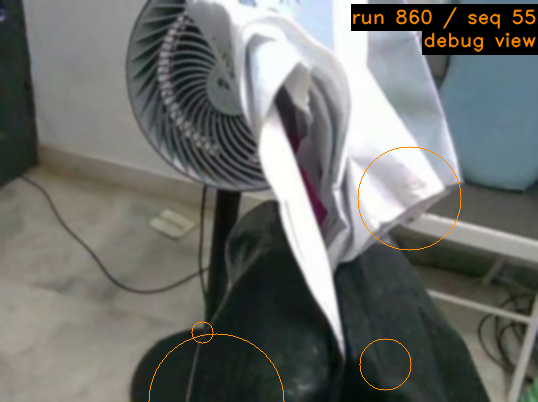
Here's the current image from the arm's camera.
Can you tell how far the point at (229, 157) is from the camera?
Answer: 0.61 metres
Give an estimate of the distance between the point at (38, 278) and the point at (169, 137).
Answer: 0.71 metres
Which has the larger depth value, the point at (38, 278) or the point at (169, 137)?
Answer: the point at (38, 278)
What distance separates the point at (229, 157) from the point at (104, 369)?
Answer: 0.59 metres
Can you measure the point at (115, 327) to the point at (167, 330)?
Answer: 0.11 metres
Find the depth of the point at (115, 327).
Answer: 1.05 metres
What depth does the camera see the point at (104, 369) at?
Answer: 0.97 metres
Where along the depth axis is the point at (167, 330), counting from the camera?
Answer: 1.07 metres
